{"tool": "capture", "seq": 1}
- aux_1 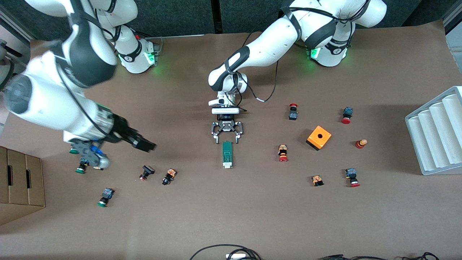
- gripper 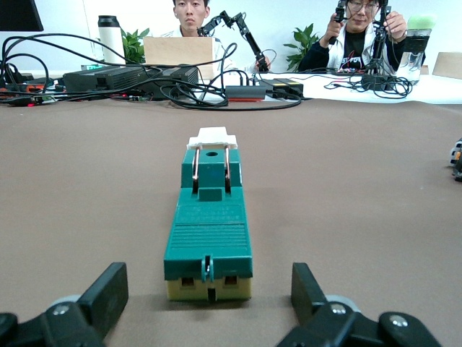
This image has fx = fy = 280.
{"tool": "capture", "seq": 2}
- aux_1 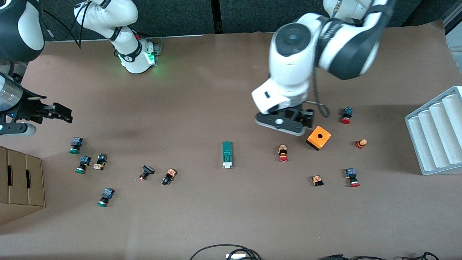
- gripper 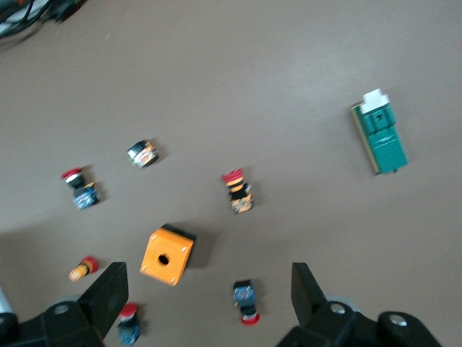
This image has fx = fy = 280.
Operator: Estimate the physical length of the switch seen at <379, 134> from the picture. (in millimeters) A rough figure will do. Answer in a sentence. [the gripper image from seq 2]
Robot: It's 134 mm long.
